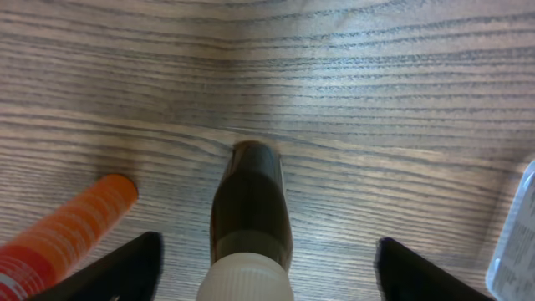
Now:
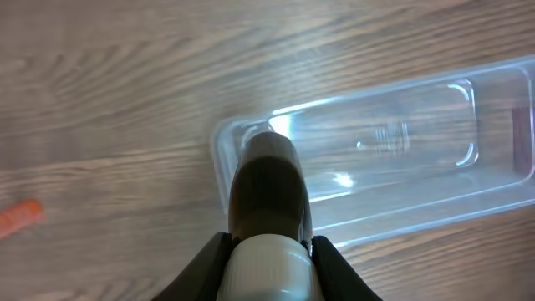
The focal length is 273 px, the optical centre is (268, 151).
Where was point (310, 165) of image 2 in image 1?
out of view
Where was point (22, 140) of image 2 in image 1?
[132, 62]
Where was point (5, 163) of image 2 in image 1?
[89, 99]
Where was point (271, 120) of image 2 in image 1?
out of view
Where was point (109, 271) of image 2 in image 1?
out of view
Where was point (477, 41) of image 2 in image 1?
out of view
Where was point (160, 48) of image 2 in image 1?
out of view
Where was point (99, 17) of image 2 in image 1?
out of view
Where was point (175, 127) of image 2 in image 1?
[427, 119]
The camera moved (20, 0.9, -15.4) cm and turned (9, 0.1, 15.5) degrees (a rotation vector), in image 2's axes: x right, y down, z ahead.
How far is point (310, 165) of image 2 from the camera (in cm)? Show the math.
Same point in image 1: out of view, so can't triangulate
Estimated depth: about 33.5 cm
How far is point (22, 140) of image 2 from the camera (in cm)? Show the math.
Same point in image 1: (132, 62)
Lens distortion: small
Corrected for the turn = (132, 62) rotated by (-9, -0.1, -15.5) degrees = (122, 145)
Shift in x = 122 - 22 = 100 px
Pixels from centre = 122 - 268 = -146 px
Depth = (focal length * move right - pixels from centre * move ahead) / shift = (273 * 20 - (-146) * (-15.4)) / 100 = (5460 - 2248.4) / 100 = 3211.6 / 100 = 32.1 cm
